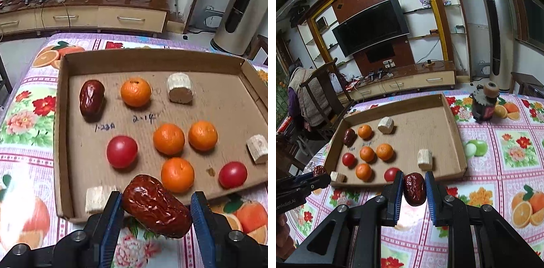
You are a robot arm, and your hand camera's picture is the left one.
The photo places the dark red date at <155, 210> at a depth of 10 cm.
